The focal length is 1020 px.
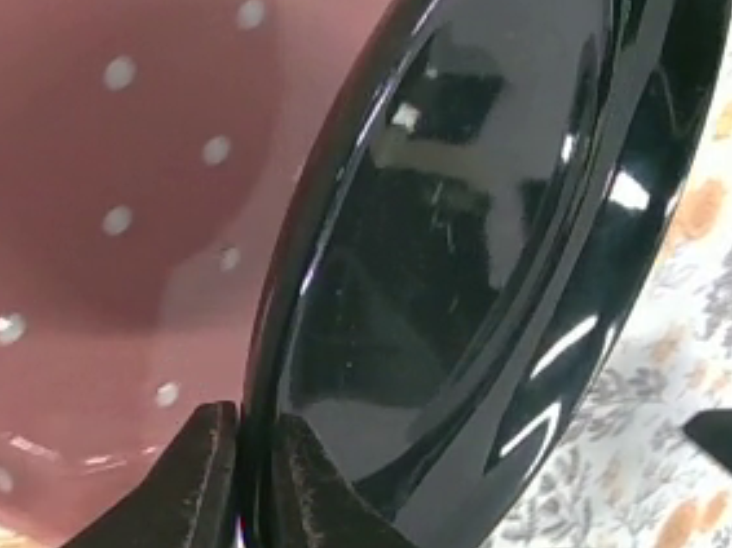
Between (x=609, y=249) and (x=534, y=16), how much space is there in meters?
0.067

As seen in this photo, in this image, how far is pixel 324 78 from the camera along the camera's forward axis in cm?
25.0

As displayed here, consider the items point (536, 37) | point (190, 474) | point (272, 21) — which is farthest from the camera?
point (272, 21)

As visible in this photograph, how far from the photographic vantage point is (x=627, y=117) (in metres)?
0.209

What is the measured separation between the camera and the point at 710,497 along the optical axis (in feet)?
1.909

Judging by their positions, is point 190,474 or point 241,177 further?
point 241,177

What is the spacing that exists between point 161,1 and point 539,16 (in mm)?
83

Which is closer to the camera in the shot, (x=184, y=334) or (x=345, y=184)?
(x=345, y=184)

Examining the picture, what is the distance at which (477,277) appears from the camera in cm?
19.4

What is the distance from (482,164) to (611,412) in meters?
0.306

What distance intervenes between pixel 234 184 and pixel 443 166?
3.27 inches

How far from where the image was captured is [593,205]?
21.4 centimetres

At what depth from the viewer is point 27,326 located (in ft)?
0.714

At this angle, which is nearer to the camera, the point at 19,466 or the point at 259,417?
the point at 259,417

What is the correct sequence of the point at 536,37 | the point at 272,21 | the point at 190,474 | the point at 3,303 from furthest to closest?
the point at 272,21 → the point at 3,303 → the point at 536,37 → the point at 190,474

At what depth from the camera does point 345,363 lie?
0.559 ft

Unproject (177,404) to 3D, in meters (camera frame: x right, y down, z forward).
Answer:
(-0.048, 0.033, 0.256)

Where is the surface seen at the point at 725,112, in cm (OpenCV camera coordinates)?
(14.7, -6.6, 43.5)

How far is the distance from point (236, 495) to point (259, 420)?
13 mm

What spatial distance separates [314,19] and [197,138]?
0.041m

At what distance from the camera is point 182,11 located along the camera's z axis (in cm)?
21.7

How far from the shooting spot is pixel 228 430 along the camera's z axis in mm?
133

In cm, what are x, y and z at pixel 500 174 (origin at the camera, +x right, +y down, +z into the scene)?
(2.4, -1.8, 18.6)
